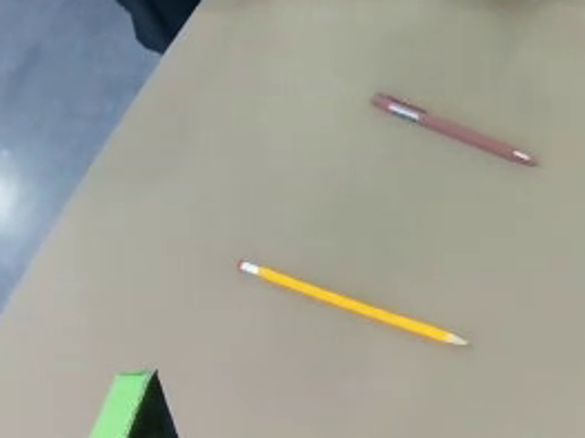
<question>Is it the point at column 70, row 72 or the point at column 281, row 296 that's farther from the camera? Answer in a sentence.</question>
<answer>As for the point at column 70, row 72 and the point at column 281, row 296, the farther away is the point at column 70, row 72.</answer>
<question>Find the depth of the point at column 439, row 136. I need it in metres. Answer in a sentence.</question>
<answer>The z-distance from the camera to the point at column 439, row 136 is 0.619 m.</answer>
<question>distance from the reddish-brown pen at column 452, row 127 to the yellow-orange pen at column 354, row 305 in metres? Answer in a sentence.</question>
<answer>The Euclidean distance from the reddish-brown pen at column 452, row 127 to the yellow-orange pen at column 354, row 305 measures 0.158 m.</answer>
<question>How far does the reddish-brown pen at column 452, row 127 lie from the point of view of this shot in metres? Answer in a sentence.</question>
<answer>In camera coordinates, the reddish-brown pen at column 452, row 127 has a depth of 0.615 m.</answer>
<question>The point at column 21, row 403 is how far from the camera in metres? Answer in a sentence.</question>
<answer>The point at column 21, row 403 has a depth from the camera of 0.637 m.</answer>
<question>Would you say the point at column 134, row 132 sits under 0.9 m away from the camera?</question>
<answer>Yes.</answer>
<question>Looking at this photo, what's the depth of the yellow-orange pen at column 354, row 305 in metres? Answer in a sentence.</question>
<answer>From the viewpoint of this photo, the yellow-orange pen at column 354, row 305 is 0.586 m away.</answer>
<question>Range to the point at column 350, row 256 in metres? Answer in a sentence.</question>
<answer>From the lens, the point at column 350, row 256 is about 0.604 m away.</answer>
